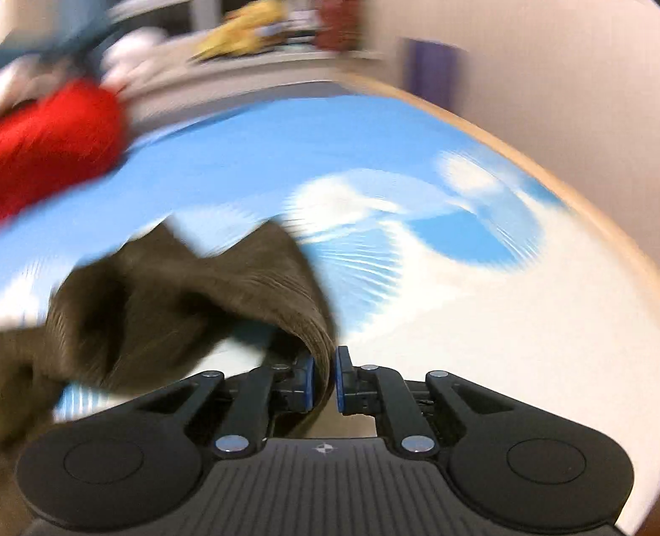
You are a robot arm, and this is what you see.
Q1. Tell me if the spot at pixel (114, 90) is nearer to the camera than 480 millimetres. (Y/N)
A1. N

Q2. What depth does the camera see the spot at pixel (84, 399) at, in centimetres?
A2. 21.5 centimetres

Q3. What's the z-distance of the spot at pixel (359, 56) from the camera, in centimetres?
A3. 115.9 centimetres

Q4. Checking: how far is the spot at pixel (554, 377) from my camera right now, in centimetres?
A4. 26.5 centimetres

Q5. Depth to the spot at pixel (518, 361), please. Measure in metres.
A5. 0.284 metres

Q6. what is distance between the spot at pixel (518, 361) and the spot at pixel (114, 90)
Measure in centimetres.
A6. 122.6 centimetres

